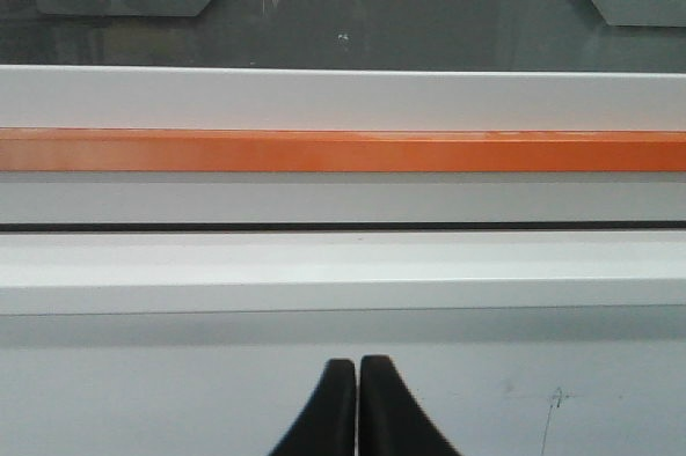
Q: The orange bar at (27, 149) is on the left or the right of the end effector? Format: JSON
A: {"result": "left"}
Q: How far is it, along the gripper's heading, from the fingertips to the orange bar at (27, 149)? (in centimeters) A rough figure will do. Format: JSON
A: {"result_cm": 23}
